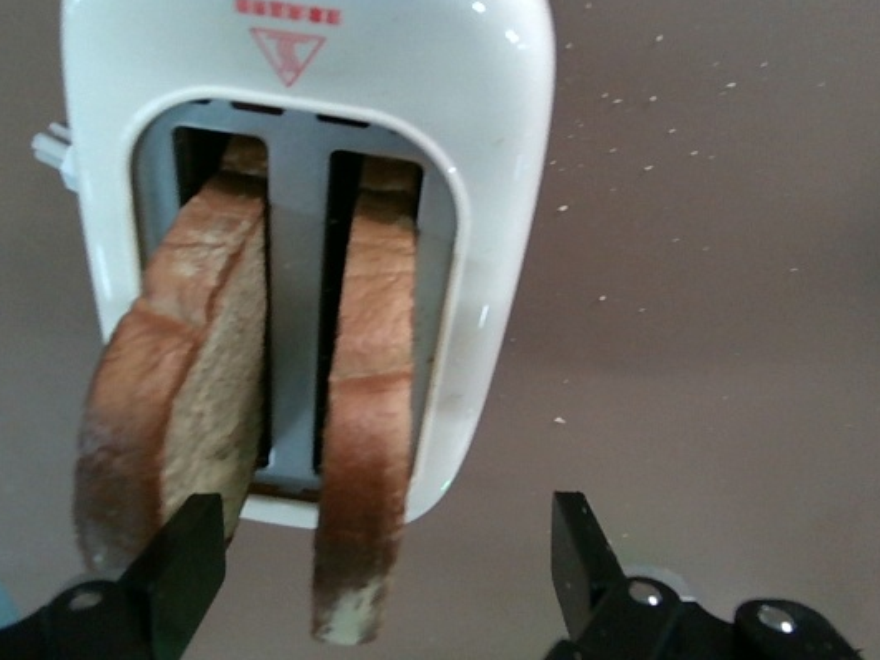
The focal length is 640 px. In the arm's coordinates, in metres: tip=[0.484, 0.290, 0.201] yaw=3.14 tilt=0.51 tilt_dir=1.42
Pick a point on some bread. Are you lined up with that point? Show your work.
Bread: at (370, 378)
Going straight down, the gripper lands at: (389, 511)
Offset right in the picture ~ -0.001 m
Offset up in the picture ~ 0.052 m
Picture right, in the arm's axes = (cos(yaw), sin(yaw)) = (cos(3.14), sin(3.14)) = (-1.000, 0.002)
Picture up, in the arm's axes = (-sin(yaw), cos(yaw)) = (-0.002, -1.000)
Move = offset right * picture right + offset up * picture up = -0.001 * (-1.000, 0.002) + 0.052 * (-0.002, -1.000) = (0.001, -0.052) m
Target = tip + move = (0.484, 0.290) + (0.001, -0.052) = (0.485, 0.238) m
Distance to move = sqrt(0.001**2 + (-0.052)**2) = 0.052 m
Lined up (within 0.02 m)? 0.052 >= 0.02, so no
